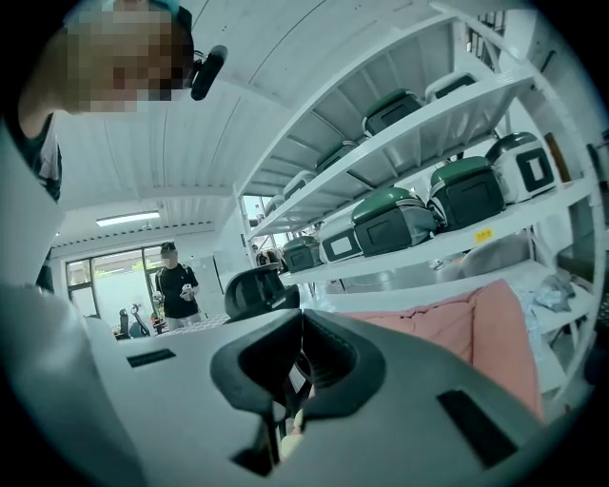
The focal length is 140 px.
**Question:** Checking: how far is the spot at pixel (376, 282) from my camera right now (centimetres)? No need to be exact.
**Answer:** Roughly 235 cm.

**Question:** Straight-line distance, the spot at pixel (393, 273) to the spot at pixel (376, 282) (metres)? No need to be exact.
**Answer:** Roughly 0.39 m.

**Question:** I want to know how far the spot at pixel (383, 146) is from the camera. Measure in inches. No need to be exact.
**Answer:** Roughly 17 in.

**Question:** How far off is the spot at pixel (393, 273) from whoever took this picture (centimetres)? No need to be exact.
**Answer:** Roughly 238 cm.

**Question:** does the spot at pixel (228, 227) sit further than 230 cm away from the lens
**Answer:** Yes.

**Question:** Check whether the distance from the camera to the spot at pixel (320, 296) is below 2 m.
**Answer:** Yes.

